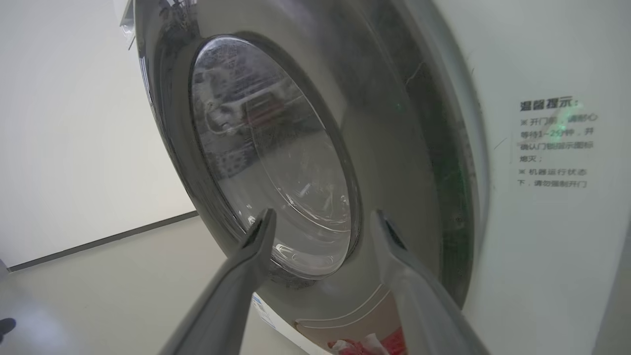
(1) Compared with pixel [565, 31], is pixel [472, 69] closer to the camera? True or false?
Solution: False
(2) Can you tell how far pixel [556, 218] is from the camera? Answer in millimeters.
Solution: 126
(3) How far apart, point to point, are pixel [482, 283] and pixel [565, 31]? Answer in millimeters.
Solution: 161
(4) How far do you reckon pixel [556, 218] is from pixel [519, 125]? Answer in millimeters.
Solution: 56
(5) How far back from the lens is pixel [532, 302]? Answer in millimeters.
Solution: 153
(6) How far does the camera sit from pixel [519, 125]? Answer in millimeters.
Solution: 121
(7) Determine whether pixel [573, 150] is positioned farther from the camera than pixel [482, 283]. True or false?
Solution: False
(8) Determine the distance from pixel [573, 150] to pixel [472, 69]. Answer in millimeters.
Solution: 62
